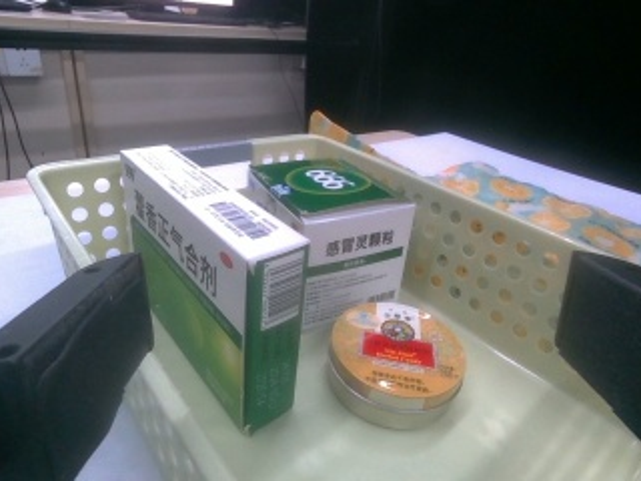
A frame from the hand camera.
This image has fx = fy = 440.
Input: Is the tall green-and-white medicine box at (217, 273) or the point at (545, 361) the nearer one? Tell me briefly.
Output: Going with the tall green-and-white medicine box at (217, 273).
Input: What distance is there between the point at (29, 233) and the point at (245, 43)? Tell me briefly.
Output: Roughly 108 centimetres in a straight line.
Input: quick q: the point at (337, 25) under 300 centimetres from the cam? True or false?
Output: true
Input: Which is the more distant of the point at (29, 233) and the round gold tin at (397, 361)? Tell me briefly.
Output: Looks like the point at (29, 233).
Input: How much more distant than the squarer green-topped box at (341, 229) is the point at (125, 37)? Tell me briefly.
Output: Roughly 82 centimetres farther from the camera.
